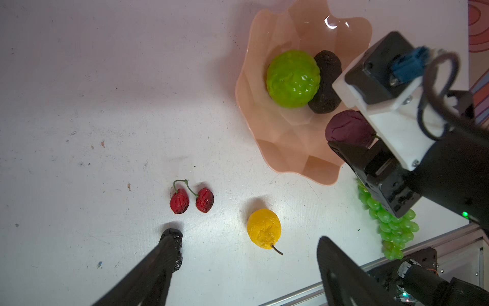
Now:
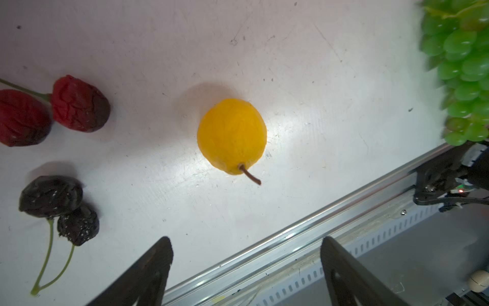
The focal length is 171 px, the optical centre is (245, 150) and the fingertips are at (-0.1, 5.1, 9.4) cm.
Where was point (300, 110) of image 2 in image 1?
[297, 218]
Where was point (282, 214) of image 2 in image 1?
[278, 284]
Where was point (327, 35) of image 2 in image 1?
[312, 185]
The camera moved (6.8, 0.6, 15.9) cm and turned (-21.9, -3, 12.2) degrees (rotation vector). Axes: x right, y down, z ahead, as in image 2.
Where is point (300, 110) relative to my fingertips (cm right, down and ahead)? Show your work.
Same point in image 1: (297, 218)
Lens distortion: small, but non-square pixels can throw off triangulation
Depth by eye ≈ 17.1 cm
Right of the camera ≈ 5.5 cm
Down from the camera ≈ -3.8 cm
From the fingertips = (right, down, depth) - fingertips = (5.5, -3.8, 17.1) - (-0.1, 5.1, 9.4) = (5.6, -8.9, 7.7) cm
Between the fingers? no
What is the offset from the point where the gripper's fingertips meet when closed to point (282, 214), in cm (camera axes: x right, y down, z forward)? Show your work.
Same point in image 1: (278, 284)
Lens distortion: small, but non-square pixels can throw off triangulation
Depth by eye ≈ 21.3 cm
Right of the camera ≈ 4.6 cm
Down from the camera ≈ 7.4 cm
From the fingertips = (right, down, depth) - fingertips = (4.6, 7.4, 21.3) - (-0.1, 5.1, 9.4) = (4.7, 2.3, 11.9) cm
Between the fingers? no
